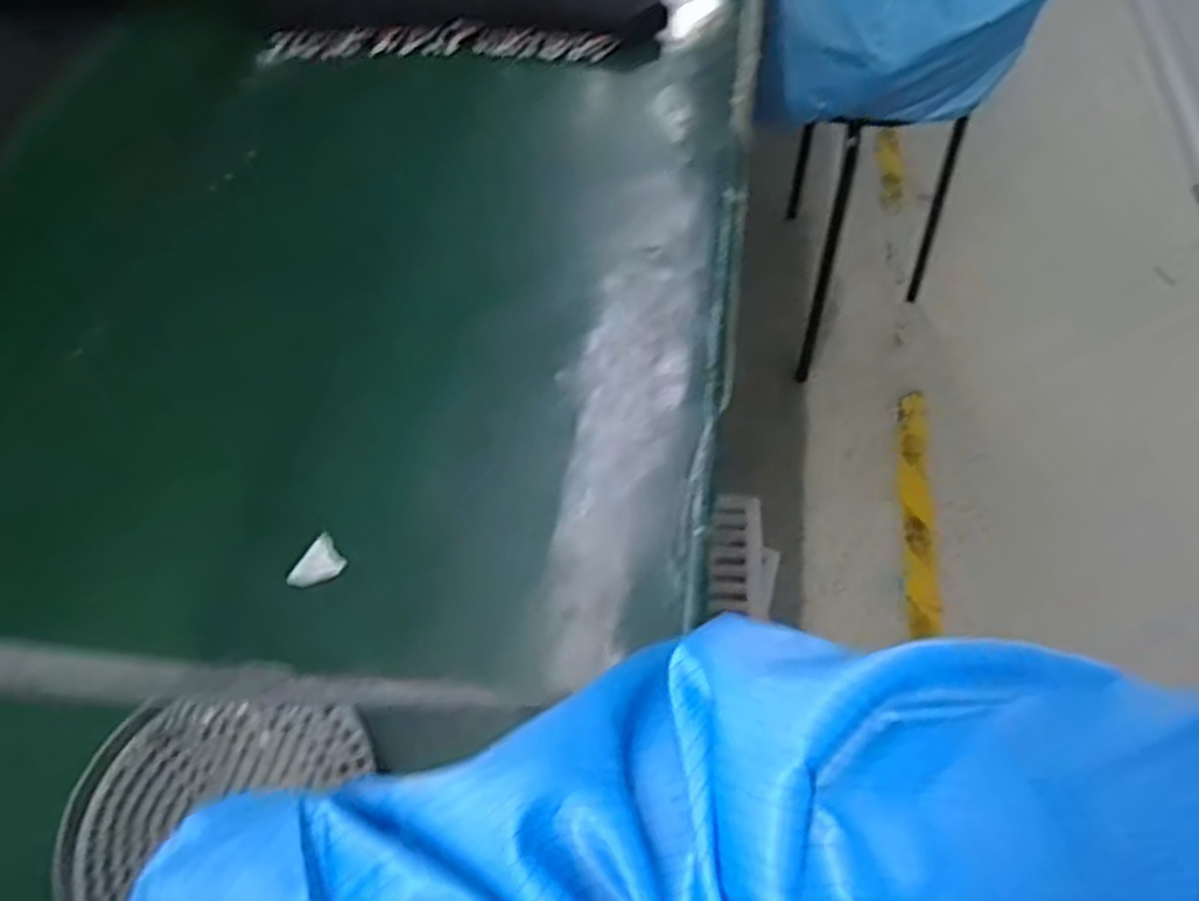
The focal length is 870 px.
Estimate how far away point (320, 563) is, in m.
0.404
